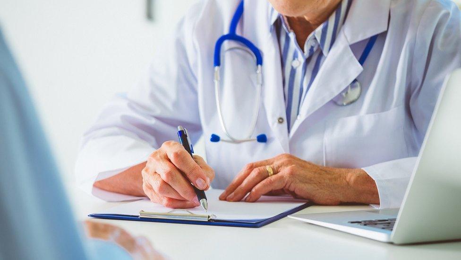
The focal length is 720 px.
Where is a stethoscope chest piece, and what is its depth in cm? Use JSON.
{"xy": [349, 94], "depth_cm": 122.6}
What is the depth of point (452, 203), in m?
0.763
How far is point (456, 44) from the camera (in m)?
1.196
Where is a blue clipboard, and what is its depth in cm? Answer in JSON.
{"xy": [209, 223], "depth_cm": 89.8}
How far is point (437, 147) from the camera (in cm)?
71.6
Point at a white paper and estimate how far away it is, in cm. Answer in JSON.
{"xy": [220, 207], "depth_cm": 99.2}
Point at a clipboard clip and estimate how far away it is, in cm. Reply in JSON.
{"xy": [177, 216], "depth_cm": 92.3}
